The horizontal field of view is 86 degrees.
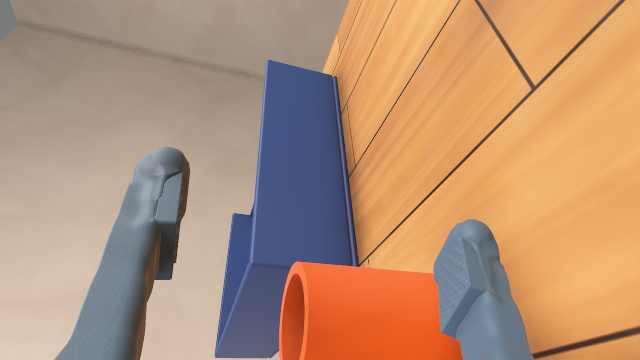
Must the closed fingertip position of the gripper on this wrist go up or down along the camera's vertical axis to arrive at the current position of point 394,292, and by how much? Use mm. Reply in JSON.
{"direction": "down", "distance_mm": 42}

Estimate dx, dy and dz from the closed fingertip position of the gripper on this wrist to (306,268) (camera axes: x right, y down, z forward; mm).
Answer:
(-7, 30, 33)

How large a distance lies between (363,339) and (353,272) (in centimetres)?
3.3

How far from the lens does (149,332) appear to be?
5.350ft

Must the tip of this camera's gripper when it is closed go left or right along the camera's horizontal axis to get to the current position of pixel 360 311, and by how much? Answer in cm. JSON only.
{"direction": "right", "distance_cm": 1.8}

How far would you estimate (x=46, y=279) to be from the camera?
162.9 centimetres

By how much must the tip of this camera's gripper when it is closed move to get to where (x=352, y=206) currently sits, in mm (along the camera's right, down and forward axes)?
(39, 19, 281)

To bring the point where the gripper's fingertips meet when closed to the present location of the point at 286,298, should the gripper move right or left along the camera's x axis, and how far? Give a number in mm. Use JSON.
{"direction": "left", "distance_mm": 20}

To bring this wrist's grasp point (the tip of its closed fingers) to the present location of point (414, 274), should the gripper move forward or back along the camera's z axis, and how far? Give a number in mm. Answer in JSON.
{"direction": "forward", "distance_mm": 54}

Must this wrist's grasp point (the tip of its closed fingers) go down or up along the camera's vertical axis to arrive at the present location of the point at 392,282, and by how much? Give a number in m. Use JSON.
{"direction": "down", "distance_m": 0.039}

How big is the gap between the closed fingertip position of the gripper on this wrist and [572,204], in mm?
117

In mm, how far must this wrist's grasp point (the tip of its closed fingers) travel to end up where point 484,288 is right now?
62

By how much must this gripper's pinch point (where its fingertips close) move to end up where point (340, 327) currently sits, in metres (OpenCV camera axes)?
(0.009, 0.051, 0.016)

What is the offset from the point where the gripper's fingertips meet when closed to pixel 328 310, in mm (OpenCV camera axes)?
(3, 44, 17)

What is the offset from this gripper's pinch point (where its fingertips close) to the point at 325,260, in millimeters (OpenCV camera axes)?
(5, 71, 224)

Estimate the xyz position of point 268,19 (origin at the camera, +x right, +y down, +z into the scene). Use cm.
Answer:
(-38.7, -120.7, 257.9)

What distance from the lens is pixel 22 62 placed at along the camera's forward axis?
7.605 feet

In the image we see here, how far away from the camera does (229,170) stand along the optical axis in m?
2.319

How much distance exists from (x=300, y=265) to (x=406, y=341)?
6.1 centimetres

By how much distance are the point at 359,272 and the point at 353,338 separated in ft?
0.112
